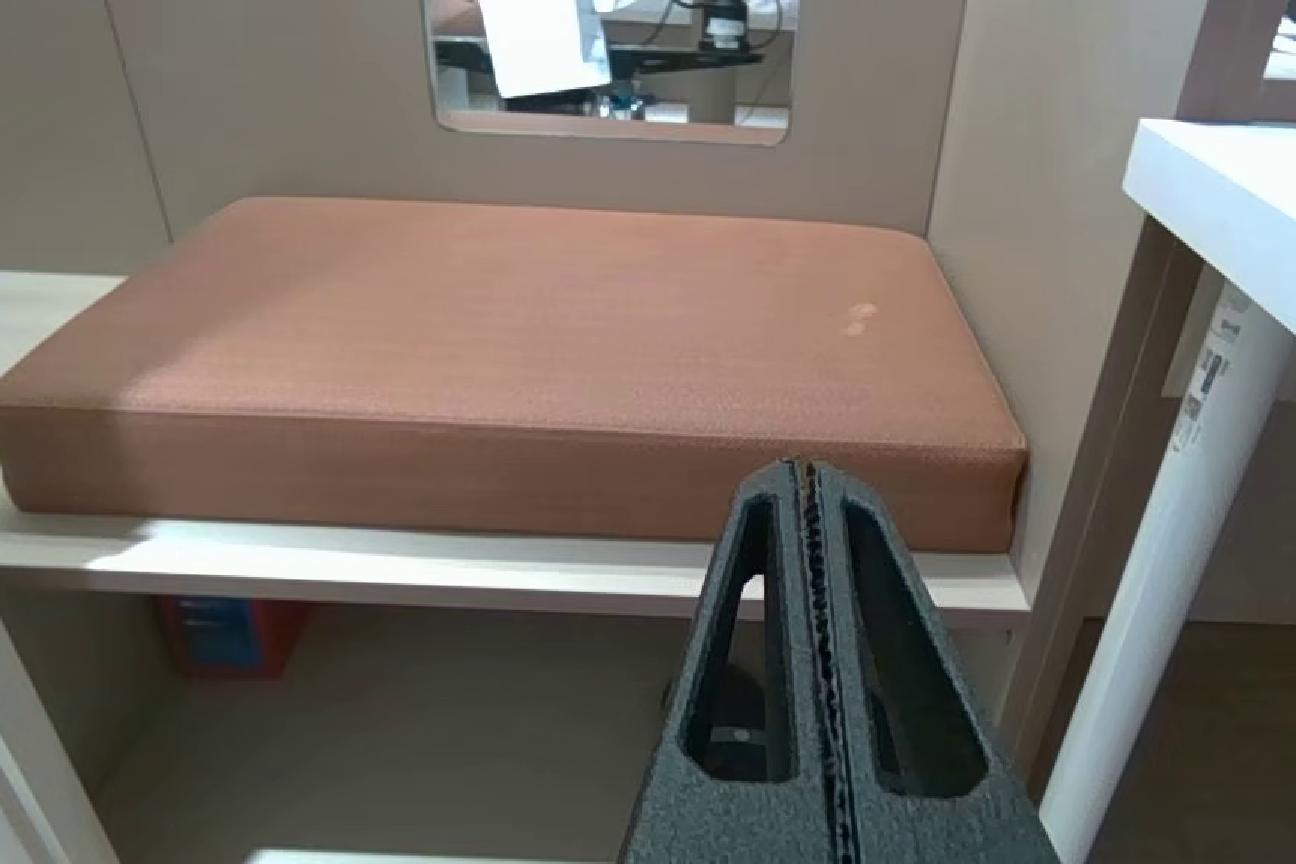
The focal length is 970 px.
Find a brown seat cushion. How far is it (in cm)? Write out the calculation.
Location: (445, 365)
Edge pixels: (34, 348), (997, 390)
Size in the image = √((997 − 34)² + (390 − 348)²) = 964 px
Real size ≈ 64.3 cm
Distance = focal length × real size ÷ size in the image = 970 × 64.3 ÷ 964 = 64.7 cm
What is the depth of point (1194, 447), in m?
0.466
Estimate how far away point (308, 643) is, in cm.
101.5
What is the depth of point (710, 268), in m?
0.812
